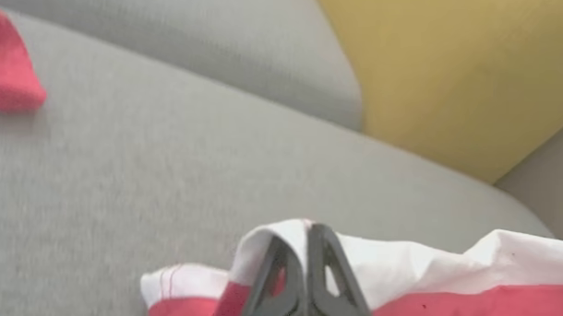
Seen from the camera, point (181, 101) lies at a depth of 14 in.
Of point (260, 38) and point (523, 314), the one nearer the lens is point (523, 314).
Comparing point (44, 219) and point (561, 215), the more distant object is point (561, 215).
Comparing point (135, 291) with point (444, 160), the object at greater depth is point (444, 160).
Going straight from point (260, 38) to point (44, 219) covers 18 in.
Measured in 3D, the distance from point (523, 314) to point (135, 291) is 8 in.
